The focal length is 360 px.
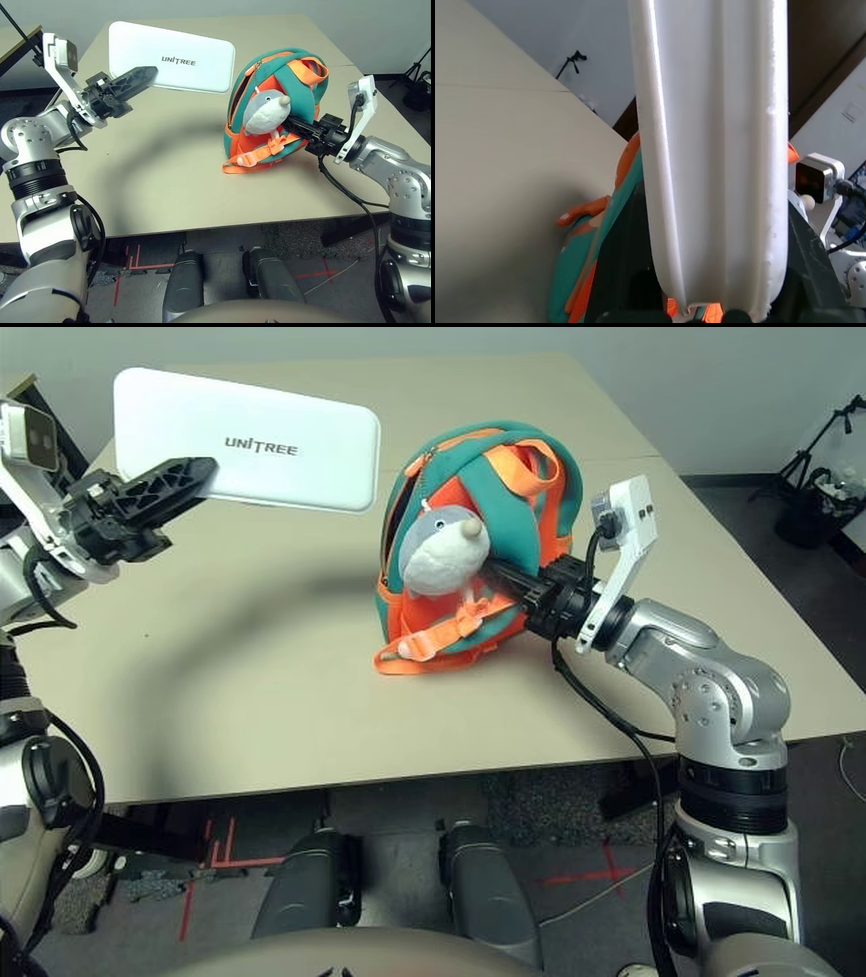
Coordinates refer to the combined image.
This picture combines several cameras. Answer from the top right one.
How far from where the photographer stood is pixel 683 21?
69 millimetres

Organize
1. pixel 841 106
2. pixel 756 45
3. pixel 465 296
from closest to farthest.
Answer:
1. pixel 756 45
2. pixel 465 296
3. pixel 841 106

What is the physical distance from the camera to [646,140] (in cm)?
7.4

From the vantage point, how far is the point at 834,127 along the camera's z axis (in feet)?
7.128

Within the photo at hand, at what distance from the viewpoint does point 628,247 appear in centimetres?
8.8

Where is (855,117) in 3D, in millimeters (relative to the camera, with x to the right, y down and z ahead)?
(1265, -274, 2131)

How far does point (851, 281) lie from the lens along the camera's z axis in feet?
1.404

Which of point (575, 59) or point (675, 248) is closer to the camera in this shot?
point (675, 248)

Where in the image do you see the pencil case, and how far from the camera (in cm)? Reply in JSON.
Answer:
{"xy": [714, 111], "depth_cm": 7.2}

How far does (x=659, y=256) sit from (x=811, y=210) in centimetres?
36.3

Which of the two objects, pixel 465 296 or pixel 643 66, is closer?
pixel 643 66

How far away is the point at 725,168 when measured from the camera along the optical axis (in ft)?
0.241

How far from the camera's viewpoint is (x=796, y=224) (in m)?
0.093

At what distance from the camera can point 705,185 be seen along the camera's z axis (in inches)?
2.94

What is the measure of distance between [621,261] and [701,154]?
1.27 inches

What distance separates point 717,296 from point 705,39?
55 millimetres

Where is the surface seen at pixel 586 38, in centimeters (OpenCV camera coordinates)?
(-44.5, -85.8, 256.7)

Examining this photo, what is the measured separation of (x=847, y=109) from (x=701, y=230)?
2419 millimetres
